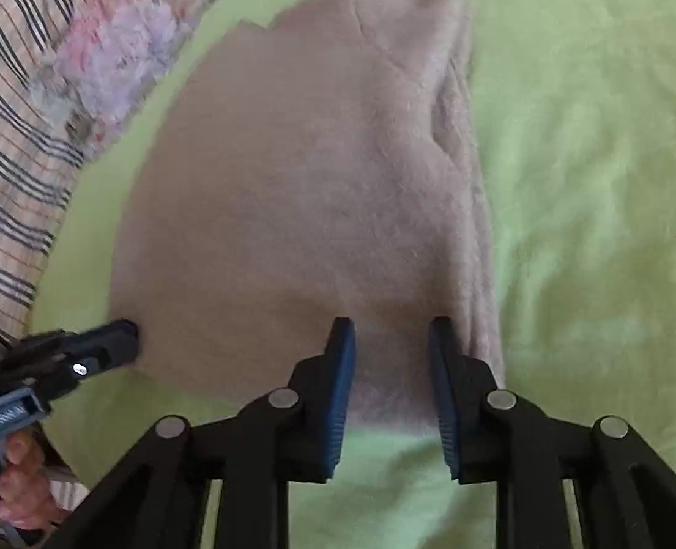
- nearer of point [226, 439] and point [669, 112]: point [226, 439]
- point [616, 317] distance to camera: 0.100 meters
- point [510, 284] observed depth: 0.128 meters
- point [232, 391] z-depth: 0.151 meters
- depth to point [576, 280]: 0.114 meters
- point [358, 531] camera distance: 0.117 meters
- d(point [616, 317], point [669, 112]): 0.104 meters
